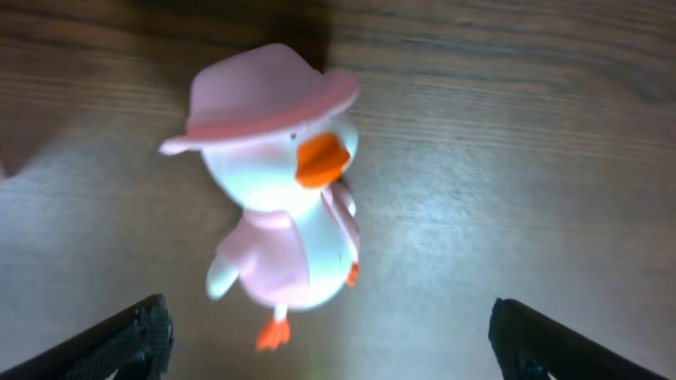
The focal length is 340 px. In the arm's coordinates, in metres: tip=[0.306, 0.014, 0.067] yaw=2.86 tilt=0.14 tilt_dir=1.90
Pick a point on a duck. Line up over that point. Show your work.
Duck: pixel (273, 135)
Going straight down, the gripper lands at: (326, 227)
Error right in the image: about -0.015 m
Error up in the image: about 0.042 m
Image right, in the arm's axes = (cos(yaw), sin(yaw)) = (cos(2.86), sin(2.86)) = (-0.961, 0.278)
Image up, in the arm's axes = (-sin(yaw), cos(yaw)) = (-0.278, -0.961)
Move = error right * image right + error up * image up = -0.015 * (-0.961, 0.278) + 0.042 * (-0.278, -0.961) = (0.003, -0.045) m
New position = tip + move = (0.306, 0.014) + (0.003, -0.045) = (0.309, -0.031) m
Length of the move = sqrt(0.003^2 + (-0.045)^2) = 0.045 m
Lined up already (within 0.02 m)? 0.045 >= 0.02, so no
